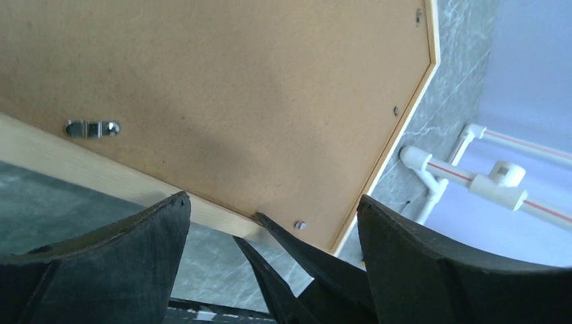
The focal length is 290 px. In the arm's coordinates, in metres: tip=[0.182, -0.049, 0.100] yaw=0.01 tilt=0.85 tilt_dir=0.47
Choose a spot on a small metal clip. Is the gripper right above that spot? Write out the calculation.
Small metal clip: pixel (80, 128)
Spot straight below the gripper: (199, 150)
Error right in the picture ≈ -0.060 m
Error up in the picture ≈ 0.034 m
Picture right, in the arm's axes = (cos(yaw), sin(yaw)) = (cos(0.01), sin(0.01)) = (1.000, 0.010)
Picture up, in the arm's axes = (-sin(yaw), cos(yaw)) = (-0.010, 1.000)
Move = error right × picture right + error up × picture up = -0.060 × (1.000, 0.010) + 0.034 × (-0.010, 1.000) = (-0.060, 0.033) m
Goal = tip + move = (0.182, -0.049) + (-0.060, 0.033) = (0.122, -0.016) m
Distance to move = √((-0.060)² + 0.033²) = 0.068 m
Lined up (within 0.02 m)? 0.068 ≥ 0.02, so no
